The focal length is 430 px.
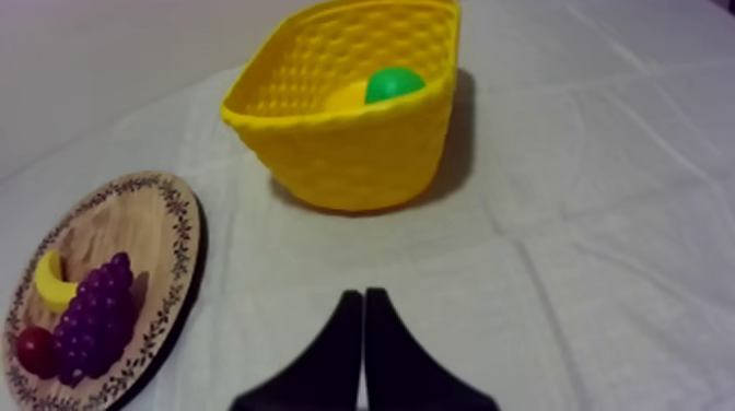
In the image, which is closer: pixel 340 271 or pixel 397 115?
pixel 397 115

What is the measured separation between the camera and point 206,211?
0.387 metres

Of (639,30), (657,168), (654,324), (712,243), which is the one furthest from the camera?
(639,30)

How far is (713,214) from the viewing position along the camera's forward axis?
0.260 meters

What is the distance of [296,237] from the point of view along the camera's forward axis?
1.114 feet

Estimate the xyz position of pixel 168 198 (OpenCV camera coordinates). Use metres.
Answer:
(-0.214, -0.009, 0.395)

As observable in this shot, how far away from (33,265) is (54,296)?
0.140 meters

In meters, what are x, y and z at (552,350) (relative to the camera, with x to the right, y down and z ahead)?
(0.106, 0.087, 0.234)

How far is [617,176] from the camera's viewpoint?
1.013 ft

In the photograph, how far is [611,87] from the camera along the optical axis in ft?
1.252

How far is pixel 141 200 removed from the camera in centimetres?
41.1

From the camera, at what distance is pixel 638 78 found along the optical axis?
38.4 cm

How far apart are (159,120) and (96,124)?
6.84 inches

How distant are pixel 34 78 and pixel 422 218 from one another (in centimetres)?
67.0

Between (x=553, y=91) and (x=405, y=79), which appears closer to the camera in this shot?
(x=405, y=79)

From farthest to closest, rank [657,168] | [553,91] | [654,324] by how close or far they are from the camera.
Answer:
1. [553,91]
2. [657,168]
3. [654,324]

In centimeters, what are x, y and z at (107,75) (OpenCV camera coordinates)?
(-43.0, -20.8, 54.9)

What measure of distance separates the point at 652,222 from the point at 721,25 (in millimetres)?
434

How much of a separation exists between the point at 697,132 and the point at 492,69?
9.06 inches

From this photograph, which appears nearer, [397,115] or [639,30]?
[397,115]

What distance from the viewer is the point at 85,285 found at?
294 millimetres

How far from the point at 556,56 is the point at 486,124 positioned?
0.497 feet

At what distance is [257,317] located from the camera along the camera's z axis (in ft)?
0.974
